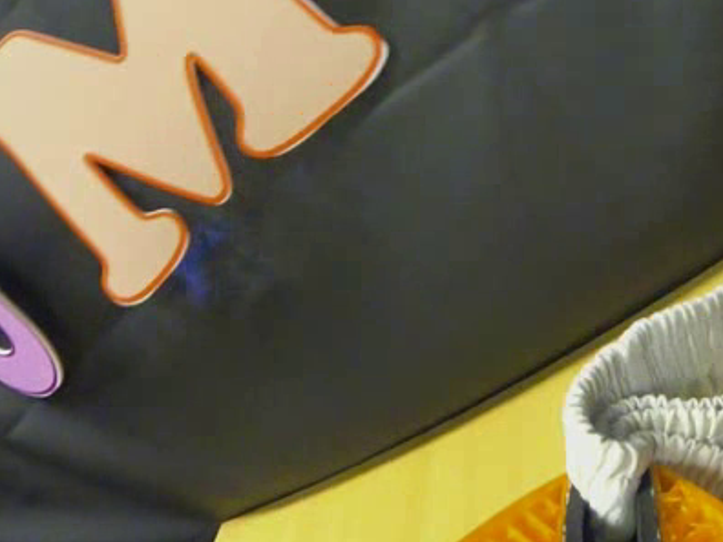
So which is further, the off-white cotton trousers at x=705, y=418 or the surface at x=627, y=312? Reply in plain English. It would be the surface at x=627, y=312.
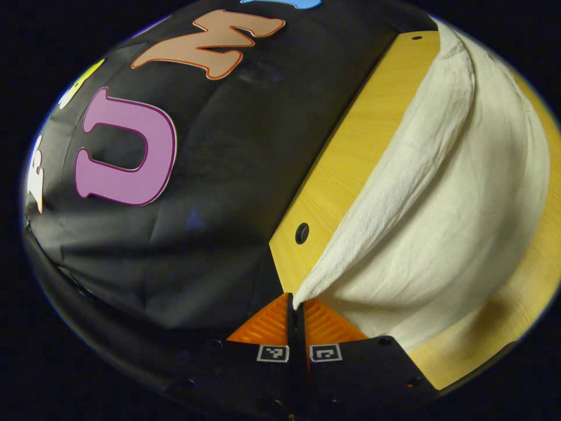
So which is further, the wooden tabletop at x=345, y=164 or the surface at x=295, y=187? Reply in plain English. It would be the surface at x=295, y=187.
